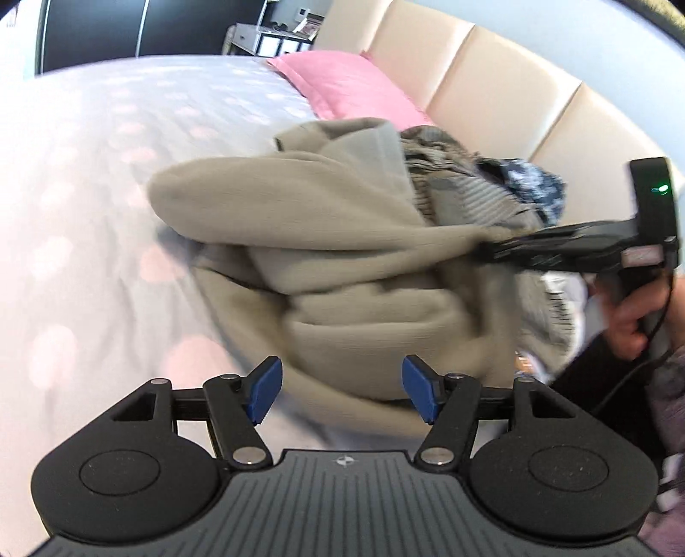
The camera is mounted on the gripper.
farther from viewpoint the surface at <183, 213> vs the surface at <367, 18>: The surface at <367, 18>.
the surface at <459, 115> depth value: 1.024 meters.
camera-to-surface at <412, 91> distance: 1.132 meters.
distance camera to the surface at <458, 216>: 0.529 meters.
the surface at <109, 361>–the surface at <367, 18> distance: 1.658 meters.
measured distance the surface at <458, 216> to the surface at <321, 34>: 1.579 meters.
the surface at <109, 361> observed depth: 0.250 meters.
